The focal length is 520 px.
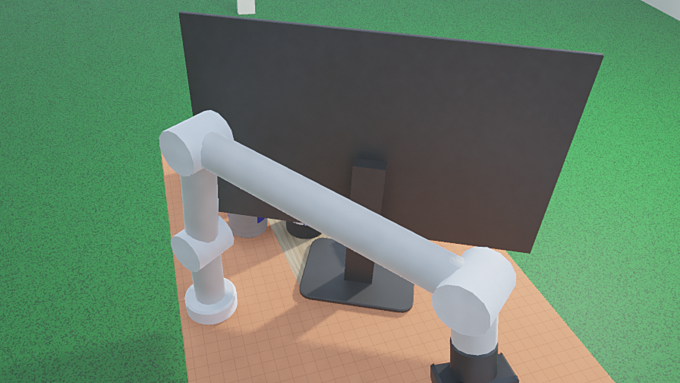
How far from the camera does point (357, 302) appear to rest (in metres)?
0.972

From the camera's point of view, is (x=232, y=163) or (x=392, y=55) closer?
(x=232, y=163)

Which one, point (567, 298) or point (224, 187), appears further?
point (567, 298)

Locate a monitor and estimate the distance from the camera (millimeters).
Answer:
(392, 132), 834 millimeters

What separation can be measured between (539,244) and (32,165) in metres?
2.208

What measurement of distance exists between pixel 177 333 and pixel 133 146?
1.170 m

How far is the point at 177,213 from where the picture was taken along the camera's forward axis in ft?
3.817

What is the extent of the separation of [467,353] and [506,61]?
0.408 metres

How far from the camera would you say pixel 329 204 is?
0.632 m

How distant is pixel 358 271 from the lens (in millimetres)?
995

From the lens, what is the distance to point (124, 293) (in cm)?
175.7

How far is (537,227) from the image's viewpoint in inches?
35.58

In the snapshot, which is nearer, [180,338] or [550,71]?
[550,71]

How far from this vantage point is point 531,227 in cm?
90.6

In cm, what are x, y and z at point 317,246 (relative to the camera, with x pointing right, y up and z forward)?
(-4.7, -11.5, 108.7)

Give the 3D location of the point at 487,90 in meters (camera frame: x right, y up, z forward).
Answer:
(0.219, 0.150, 0.768)

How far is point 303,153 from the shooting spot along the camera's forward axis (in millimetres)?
884

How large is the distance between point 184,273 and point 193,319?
0.419 ft
